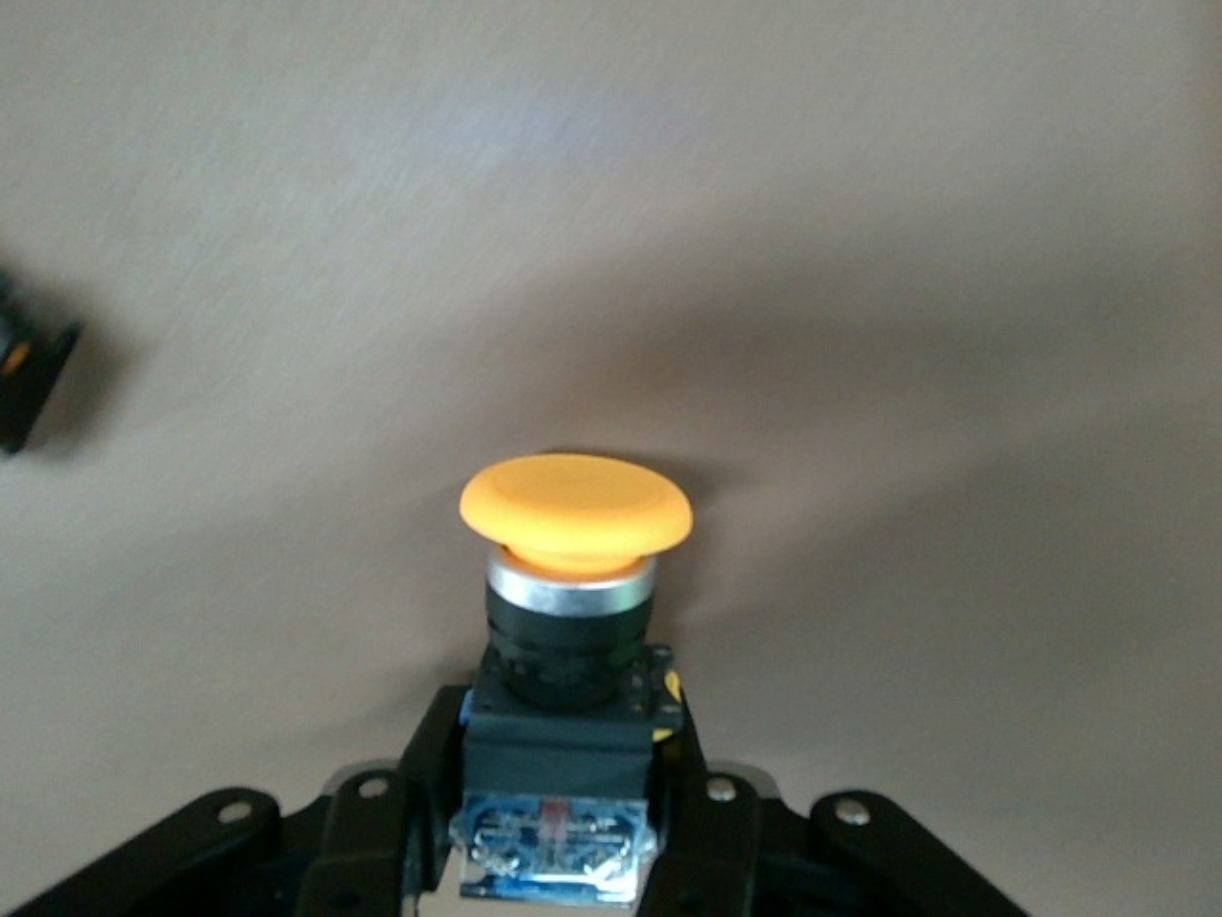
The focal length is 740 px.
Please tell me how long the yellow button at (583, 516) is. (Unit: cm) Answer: Roughly 3.9 centimeters.
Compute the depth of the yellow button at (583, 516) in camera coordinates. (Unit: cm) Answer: Roughly 12.1 centimeters.
